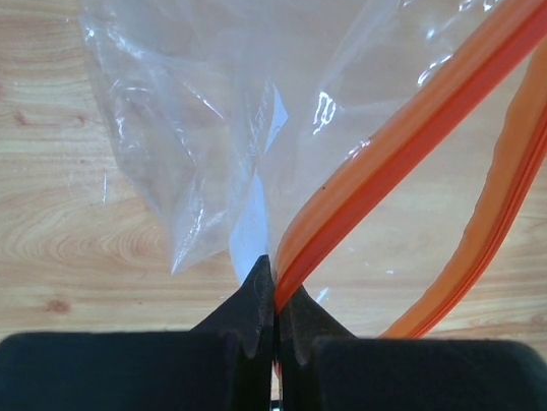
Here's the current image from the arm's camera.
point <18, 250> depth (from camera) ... 28 centimeters
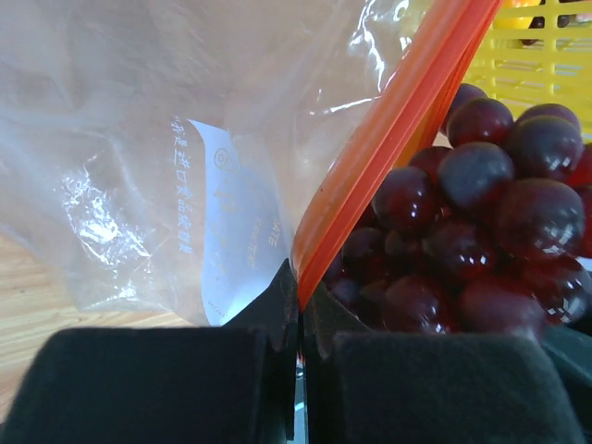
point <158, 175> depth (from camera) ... 28 centimeters
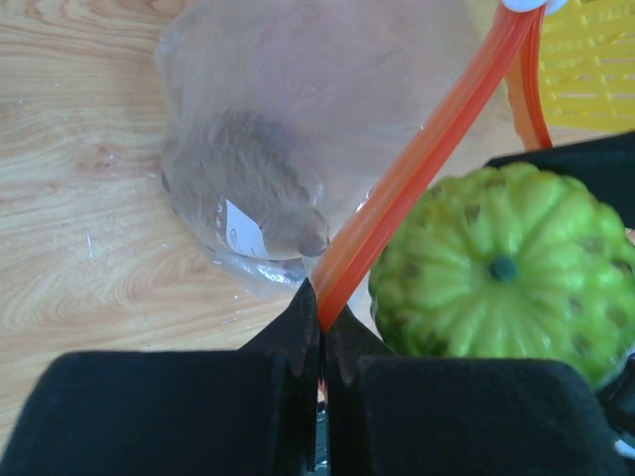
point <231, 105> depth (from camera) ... 31 centimeters
